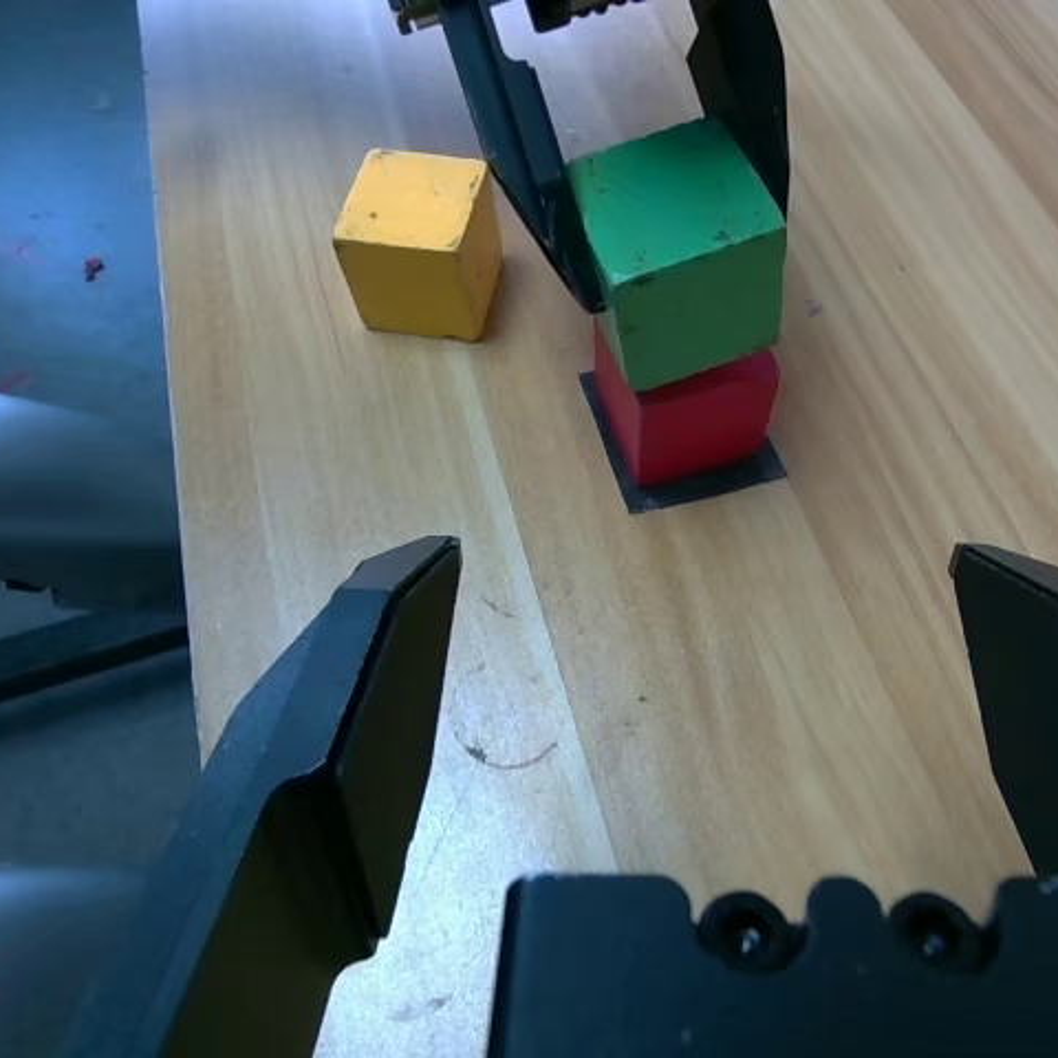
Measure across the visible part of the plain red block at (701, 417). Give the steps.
Actual size ≈ 4.9 cm
Edges: (599, 401), (765, 427)
Size in the image = √((765 − 599)² + (427 − 401)²) = 168 px
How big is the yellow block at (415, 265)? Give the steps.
Actual size ≈ 5.4 cm
Edges: (409, 333), (427, 153)
Size in the image = √((427 − 409)² + (333 − 153)²) = 181 px
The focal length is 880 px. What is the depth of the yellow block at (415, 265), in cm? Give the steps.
Distance = focal length × actual size ÷ size in the image = 880 × 5.4 ÷ 181 = 26.3 cm
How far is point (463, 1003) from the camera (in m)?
0.19
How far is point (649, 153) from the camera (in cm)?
19.8
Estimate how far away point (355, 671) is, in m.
0.09
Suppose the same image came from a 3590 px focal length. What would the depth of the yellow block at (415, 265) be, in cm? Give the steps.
Distance = focal length × actual size ÷ size in the image = 3590 × 5.4 ÷ 181 = 107.1 cm
